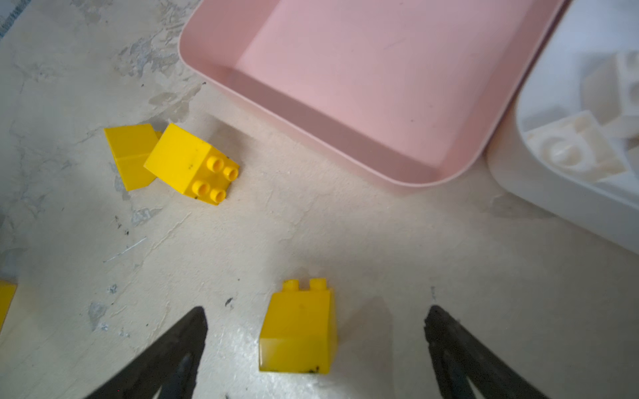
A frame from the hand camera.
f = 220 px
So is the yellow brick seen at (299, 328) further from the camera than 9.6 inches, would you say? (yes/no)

No.

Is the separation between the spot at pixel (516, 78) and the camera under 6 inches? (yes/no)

Yes.

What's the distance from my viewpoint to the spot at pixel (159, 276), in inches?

6.1 inches.

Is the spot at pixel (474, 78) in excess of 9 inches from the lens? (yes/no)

No.

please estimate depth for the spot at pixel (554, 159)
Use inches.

4.3 inches.

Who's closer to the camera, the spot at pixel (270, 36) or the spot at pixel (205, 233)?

The spot at pixel (205, 233).

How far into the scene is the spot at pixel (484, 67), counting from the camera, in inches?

5.3 inches.

